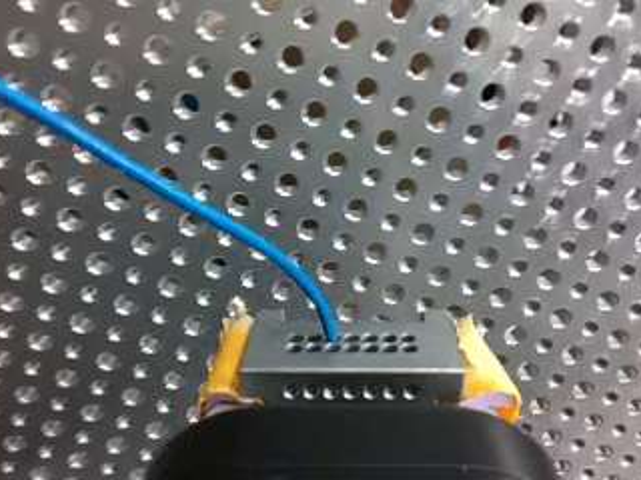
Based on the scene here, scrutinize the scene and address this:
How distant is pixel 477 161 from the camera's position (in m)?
0.225

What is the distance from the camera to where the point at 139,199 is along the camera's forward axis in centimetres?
22.9

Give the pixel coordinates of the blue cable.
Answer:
[161,189]

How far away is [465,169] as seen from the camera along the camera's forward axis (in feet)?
0.746

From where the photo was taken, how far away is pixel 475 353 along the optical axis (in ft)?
0.389

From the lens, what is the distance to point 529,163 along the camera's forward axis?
225 millimetres

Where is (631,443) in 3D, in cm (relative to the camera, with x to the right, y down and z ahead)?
(14.7, 9.6, 27.8)

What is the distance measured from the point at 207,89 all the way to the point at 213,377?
0.128m

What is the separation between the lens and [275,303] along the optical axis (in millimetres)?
246

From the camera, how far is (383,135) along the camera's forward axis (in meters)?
0.226

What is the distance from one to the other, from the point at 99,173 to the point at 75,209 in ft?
0.058

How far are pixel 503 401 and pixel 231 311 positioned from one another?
151 mm

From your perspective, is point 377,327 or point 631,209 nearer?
point 377,327

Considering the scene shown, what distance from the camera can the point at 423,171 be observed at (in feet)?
0.742

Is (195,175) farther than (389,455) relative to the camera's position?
Yes

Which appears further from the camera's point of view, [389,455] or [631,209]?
[631,209]

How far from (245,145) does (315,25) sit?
0.048m

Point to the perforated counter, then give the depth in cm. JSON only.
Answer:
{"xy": [561, 151], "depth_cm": 22.4}

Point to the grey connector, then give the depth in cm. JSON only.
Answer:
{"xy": [353, 377], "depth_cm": 10.6}

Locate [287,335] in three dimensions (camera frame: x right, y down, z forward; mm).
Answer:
(-6, 19, 118)
